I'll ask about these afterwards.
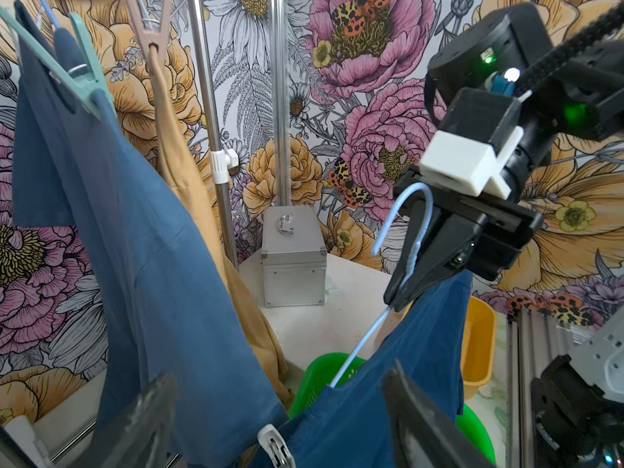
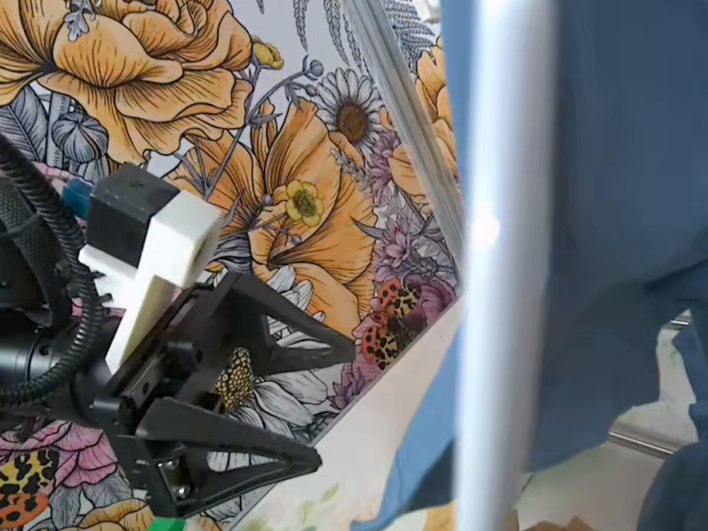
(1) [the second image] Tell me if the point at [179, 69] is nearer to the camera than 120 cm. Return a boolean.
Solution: True
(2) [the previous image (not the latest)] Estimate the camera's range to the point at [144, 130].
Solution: Roughly 53.3 cm from the viewpoint.
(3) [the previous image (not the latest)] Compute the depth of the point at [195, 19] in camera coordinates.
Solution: Approximately 35.3 cm.
